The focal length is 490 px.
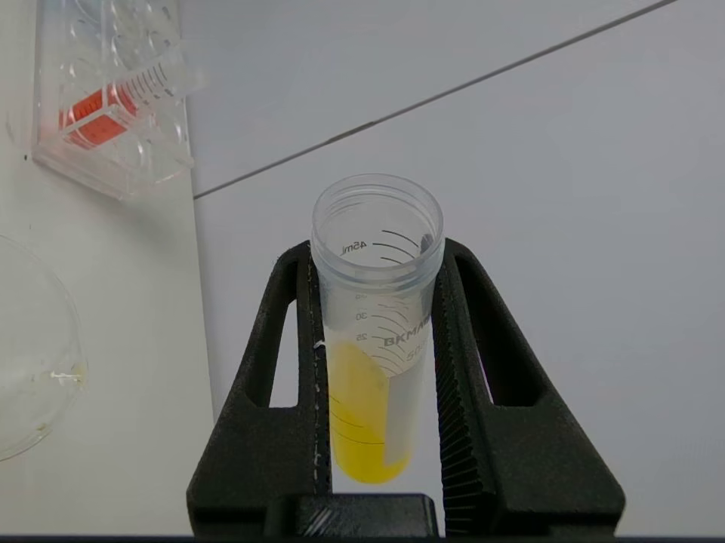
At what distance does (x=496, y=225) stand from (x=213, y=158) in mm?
291

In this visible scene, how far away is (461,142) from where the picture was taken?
1.330ft

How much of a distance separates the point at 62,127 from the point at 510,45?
1.129ft

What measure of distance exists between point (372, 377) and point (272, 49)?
461mm

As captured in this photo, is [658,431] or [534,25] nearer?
[658,431]

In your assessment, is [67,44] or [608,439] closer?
[608,439]

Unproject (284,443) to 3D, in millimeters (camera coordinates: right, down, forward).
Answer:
(-12, 27, 76)

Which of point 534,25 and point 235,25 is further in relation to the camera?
point 235,25

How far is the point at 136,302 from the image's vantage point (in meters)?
0.37

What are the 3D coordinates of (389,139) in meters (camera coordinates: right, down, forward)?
(0.023, -0.115, 0.430)

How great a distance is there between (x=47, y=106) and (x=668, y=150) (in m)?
0.43

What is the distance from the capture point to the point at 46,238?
307mm

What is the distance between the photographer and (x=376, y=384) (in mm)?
130

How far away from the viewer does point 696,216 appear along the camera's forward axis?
334 mm

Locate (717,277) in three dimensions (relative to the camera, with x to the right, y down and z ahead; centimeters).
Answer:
(22.4, 0.4, 32.2)

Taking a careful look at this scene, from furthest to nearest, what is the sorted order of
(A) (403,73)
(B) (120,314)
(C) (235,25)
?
(C) (235,25) > (A) (403,73) > (B) (120,314)

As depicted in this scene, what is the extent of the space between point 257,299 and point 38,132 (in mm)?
210

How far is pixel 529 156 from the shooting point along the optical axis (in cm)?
38.3

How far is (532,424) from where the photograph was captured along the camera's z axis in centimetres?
7.9

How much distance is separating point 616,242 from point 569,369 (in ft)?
0.31

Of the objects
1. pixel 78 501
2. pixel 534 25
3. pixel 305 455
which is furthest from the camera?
pixel 534 25

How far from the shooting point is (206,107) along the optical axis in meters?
0.52

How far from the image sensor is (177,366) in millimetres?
391
